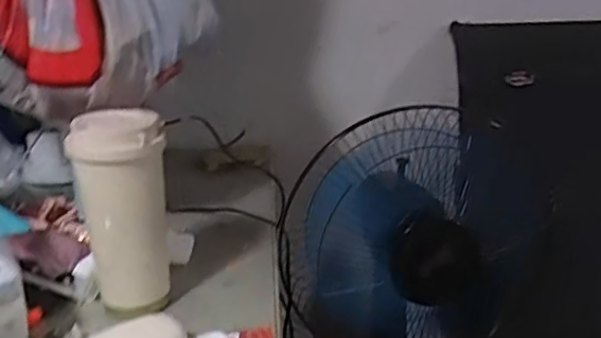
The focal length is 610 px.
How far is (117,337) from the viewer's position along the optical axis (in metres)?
0.534

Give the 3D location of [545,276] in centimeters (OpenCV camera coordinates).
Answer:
(42.8, 18.7, 107.1)

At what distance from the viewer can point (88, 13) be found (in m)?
0.607

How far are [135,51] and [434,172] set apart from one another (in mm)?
358

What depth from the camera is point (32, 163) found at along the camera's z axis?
0.910 metres

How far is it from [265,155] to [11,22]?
599 millimetres

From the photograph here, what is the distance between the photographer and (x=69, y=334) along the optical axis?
574mm

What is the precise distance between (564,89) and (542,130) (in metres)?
0.109

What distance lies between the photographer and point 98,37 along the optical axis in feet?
2.017

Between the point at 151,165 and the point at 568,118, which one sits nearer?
the point at 151,165

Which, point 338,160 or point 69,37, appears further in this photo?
point 338,160

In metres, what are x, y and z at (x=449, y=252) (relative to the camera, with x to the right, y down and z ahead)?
(0.166, 0.093, 0.683)

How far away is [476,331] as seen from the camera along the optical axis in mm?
1105

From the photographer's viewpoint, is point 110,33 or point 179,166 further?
point 179,166

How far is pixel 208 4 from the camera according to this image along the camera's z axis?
0.692 m

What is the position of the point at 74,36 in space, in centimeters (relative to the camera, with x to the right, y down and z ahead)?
(-22.2, -13.1, 60.7)

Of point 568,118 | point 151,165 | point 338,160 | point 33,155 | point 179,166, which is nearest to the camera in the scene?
point 151,165

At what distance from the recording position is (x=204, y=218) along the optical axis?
0.827 meters

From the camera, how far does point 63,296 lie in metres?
0.634

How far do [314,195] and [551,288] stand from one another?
55.1 centimetres

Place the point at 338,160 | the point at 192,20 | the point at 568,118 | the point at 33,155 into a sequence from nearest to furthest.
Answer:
the point at 192,20, the point at 338,160, the point at 33,155, the point at 568,118

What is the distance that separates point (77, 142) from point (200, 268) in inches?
11.16

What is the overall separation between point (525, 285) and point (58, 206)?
0.765 m
